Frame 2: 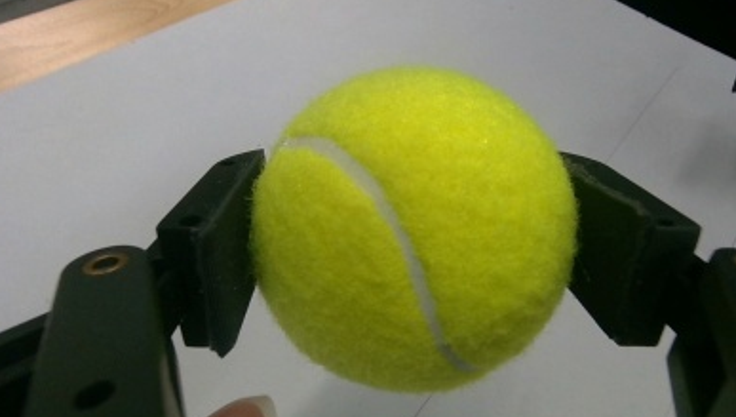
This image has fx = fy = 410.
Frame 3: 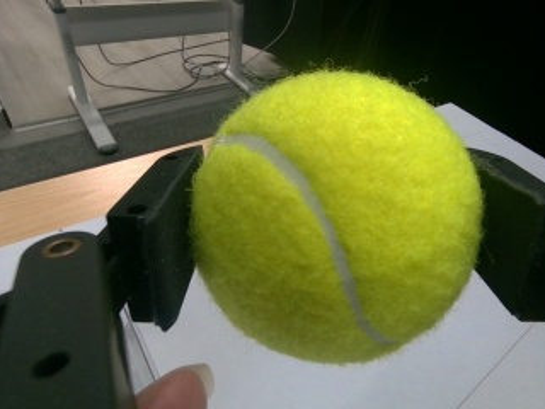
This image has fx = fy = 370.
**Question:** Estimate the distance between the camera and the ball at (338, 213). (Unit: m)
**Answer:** 0.07

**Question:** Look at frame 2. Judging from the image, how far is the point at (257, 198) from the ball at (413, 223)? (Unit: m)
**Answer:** 0.04

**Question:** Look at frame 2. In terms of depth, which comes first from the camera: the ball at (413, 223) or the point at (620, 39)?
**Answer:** ball at (413, 223)

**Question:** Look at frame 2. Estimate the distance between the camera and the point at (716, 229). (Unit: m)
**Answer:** 0.27

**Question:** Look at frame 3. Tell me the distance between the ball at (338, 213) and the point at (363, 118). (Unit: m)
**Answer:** 0.02

